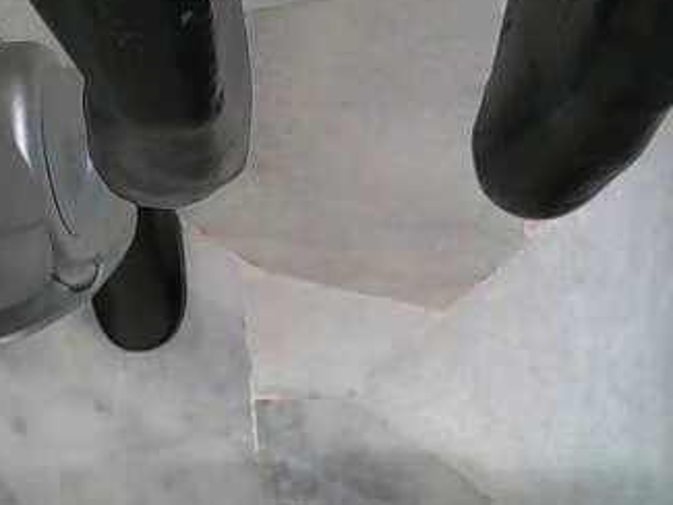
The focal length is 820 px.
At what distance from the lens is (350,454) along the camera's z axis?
611 millimetres

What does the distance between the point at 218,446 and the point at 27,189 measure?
401mm

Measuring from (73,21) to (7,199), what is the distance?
0.17 meters

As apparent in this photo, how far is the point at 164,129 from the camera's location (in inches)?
3.05

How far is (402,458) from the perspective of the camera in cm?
61.5

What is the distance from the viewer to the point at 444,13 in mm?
610

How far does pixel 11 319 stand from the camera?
0.29 meters

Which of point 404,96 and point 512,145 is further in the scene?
point 404,96

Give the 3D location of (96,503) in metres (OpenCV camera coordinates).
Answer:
(-0.173, 0.180, 0.591)

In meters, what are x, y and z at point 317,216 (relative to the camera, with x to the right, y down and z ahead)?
(-0.014, -0.027, 0.605)

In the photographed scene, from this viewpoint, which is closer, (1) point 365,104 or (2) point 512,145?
(2) point 512,145

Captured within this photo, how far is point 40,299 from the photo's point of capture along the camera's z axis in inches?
11.00

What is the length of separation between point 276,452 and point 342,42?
1.003ft

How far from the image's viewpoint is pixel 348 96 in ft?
1.98

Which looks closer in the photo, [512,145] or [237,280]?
[512,145]

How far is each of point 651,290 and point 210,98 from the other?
0.61 meters

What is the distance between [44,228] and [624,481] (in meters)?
0.52

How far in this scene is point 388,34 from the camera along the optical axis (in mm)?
606

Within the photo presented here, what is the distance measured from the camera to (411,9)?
1.992 feet

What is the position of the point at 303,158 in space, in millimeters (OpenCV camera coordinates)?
(-25, -70, 603)

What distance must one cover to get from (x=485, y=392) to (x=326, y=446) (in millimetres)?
125
